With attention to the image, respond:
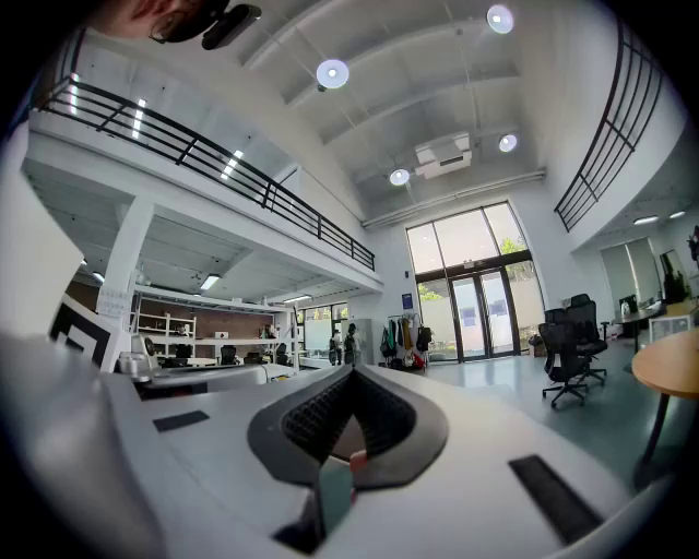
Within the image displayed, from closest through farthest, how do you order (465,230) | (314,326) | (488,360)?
(488,360) < (465,230) < (314,326)

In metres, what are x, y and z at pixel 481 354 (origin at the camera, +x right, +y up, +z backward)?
(3.397, -1.889, -3.498)

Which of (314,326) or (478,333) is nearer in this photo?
(478,333)

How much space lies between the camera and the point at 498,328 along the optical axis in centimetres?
338.9

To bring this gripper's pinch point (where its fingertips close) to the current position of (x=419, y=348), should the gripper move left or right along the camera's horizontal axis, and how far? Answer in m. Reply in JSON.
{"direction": "right", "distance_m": 1.742}

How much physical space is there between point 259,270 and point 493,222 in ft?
20.97

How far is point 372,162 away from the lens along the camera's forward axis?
4.18m

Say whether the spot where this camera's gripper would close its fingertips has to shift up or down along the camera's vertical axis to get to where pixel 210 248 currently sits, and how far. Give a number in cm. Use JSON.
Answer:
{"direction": "up", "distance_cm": 64.9}

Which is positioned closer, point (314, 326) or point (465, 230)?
point (465, 230)

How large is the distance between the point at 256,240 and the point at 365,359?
3.99 meters

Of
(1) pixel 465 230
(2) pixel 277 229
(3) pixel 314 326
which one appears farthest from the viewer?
(3) pixel 314 326

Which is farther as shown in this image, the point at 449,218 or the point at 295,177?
the point at 449,218

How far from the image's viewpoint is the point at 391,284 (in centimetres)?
490.5

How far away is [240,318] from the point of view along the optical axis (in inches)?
242.18

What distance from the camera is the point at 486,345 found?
3.47 metres

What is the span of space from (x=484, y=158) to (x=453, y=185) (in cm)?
136.9

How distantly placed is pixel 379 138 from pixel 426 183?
2076 millimetres

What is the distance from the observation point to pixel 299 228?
259.6cm

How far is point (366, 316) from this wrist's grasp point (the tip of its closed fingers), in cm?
511.7

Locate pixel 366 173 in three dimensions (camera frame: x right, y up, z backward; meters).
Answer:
(0.414, 3.422, -4.512)

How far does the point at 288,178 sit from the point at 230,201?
2528 mm

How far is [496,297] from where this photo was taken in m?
3.55

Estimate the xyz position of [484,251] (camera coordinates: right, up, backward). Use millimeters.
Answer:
(3723, 898, -3882)

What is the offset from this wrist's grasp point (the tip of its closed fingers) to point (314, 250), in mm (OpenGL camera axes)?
(-685, 632, -2717)

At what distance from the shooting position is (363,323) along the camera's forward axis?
466.8 cm

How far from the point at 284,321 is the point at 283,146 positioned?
6506mm

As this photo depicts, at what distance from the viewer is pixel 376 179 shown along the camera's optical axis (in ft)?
15.53
